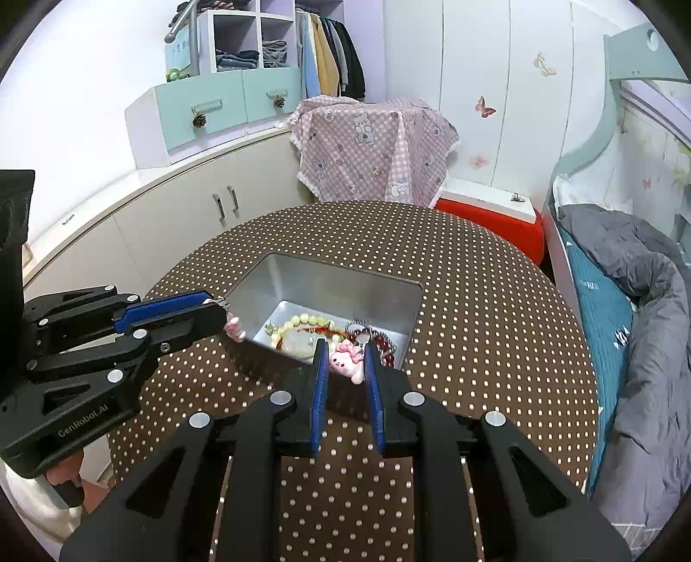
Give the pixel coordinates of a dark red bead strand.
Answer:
(385, 342)

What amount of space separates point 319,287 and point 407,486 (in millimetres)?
181

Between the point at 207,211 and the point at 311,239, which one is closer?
the point at 311,239

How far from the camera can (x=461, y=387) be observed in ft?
0.641

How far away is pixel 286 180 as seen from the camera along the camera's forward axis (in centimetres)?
105.4

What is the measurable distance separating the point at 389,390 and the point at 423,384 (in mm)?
134

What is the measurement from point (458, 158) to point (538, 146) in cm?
52.3

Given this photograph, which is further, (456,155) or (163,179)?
(456,155)

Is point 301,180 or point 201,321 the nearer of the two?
point 201,321

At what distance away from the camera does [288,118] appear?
0.958m

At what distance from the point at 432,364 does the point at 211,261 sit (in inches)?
12.24

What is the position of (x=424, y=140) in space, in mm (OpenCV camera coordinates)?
(364, -645, 1054)

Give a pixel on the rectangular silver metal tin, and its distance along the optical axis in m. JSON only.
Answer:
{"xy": [380, 298], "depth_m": 0.222}

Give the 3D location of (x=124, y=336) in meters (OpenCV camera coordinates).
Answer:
(-0.093, 0.023, 0.082)

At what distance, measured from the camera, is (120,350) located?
7.4 cm

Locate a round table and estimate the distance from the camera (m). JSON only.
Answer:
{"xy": [488, 320], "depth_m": 0.247}

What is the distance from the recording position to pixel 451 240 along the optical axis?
35.8cm

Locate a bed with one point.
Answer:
(626, 303)

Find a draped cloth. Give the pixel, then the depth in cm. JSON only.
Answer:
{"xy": [372, 151], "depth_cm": 93.2}

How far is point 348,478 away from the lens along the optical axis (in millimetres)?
147

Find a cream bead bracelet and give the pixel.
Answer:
[302, 322]

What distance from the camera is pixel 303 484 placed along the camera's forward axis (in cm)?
14.4

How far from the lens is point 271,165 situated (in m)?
0.950
